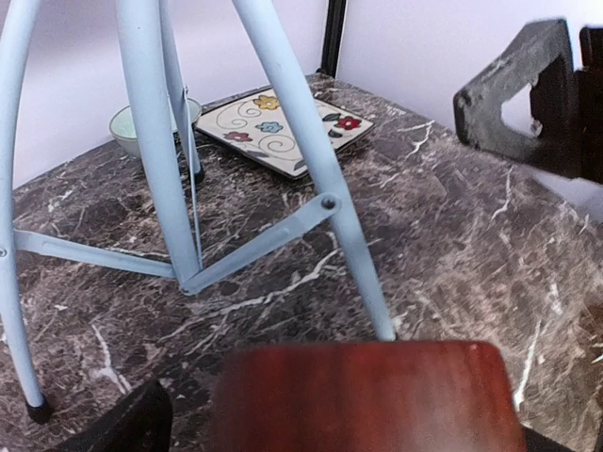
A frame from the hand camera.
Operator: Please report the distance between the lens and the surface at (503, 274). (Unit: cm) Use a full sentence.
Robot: Looking through the camera, the surface at (503, 274) is about 30.0 centimeters away.
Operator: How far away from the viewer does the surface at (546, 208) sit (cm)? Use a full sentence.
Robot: From the lens, the surface at (546, 208) is about 39.8 centimeters away.
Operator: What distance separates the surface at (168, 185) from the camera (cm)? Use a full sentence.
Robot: The range from the camera to the surface at (168, 185) is 16.5 centimeters.
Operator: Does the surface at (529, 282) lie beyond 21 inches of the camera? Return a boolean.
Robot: false
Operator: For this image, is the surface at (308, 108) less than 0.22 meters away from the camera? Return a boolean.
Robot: true
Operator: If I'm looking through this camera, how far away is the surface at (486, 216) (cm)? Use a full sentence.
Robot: The surface at (486, 216) has a depth from the camera of 36.9 centimeters.
